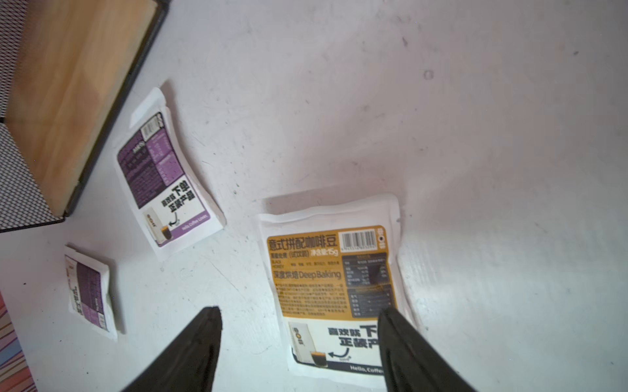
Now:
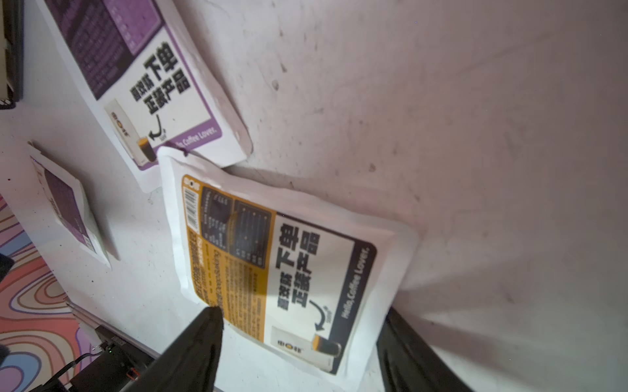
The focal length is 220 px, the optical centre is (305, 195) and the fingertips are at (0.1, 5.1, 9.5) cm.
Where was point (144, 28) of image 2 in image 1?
[174, 175]
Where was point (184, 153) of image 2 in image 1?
[188, 231]
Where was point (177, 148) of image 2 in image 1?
[185, 228]
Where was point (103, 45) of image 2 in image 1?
[150, 182]
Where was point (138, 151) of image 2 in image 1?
[160, 234]
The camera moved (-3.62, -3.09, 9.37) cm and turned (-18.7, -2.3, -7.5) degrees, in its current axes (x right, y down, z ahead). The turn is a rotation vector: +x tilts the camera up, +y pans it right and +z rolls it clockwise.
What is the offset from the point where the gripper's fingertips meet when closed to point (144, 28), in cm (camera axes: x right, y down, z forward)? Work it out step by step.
Same point in image 1: (174, 175)
Lens distortion: small, but non-square pixels can throw off triangulation
Depth ~ 9.0 cm
Right of the camera ~ -6.6 cm
Down from the camera ~ -6.5 cm
From the fingertips = (right, down, depth) - fingertips = (-6.6, -6.5, 9.0) - (0.1, 5.1, 9.5) = (-6.7, -11.6, -0.5) cm
Between the fingers? no
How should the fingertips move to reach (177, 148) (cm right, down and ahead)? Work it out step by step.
Same point in image 1: (185, 228)
Lens distortion: small
Without the rotation = (185, 228) rotated by (18.7, 2.3, 7.5) degrees = (196, 140)
Shift in x = 196 - 177 = 19 px
Pixels from centre = 196 - 305 = -109 px
Depth = (focal length * move right - pixels from centre * move ahead) / shift = (220 * (-3.62) - (-109) * 9.37) / 19 = (-796.4 - (-1021.33)) / 19 = 224.93 / 19 = 11.8 cm
Right of the camera = (x - centre x) * depth / focal length = (177 - 305) * 11.8 / 220 = -6.9 cm
Down from the camera = (y - centre y) * depth / focal length = (148 - 195) * 11.8 / 220 = -2.5 cm
From the fingertips = (right, down, depth) - fingertips = (-6.9, -2.5, 11.8) - (0.1, 5.1, 9.5) = (-7.0, -7.6, 2.3) cm
Between the fingers? no
